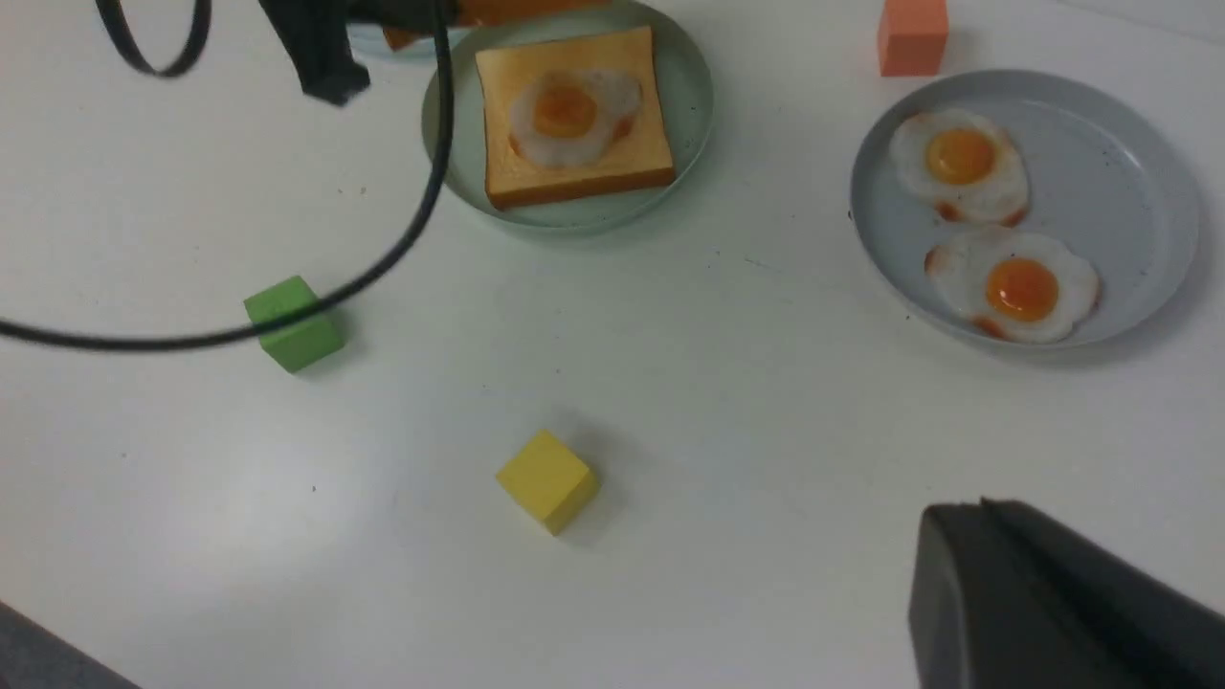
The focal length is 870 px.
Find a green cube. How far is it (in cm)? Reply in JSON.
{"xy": [308, 341], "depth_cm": 49.1}
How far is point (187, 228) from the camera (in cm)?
55.6
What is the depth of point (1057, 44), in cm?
56.2
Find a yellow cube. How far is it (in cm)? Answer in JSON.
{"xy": [546, 477], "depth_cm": 43.1}
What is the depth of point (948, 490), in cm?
44.8
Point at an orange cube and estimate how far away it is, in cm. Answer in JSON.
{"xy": [912, 34], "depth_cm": 52.6}
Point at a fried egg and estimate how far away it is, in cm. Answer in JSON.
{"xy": [954, 154], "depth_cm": 51.6}
